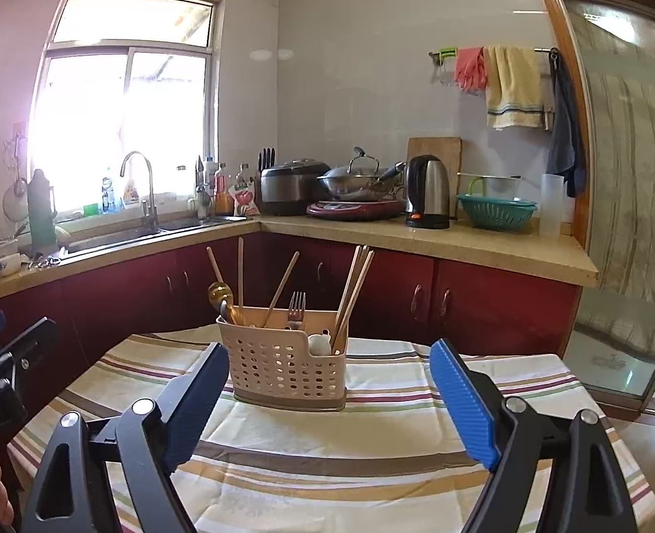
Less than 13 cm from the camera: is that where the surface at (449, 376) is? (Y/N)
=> Y.
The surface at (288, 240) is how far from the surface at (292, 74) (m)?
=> 1.263 m or so.
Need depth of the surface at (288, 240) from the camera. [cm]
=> Its depth is about 105.1 cm.
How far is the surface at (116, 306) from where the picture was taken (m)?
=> It's roughly 0.729 m from the lens.
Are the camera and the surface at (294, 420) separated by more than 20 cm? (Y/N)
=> Y.
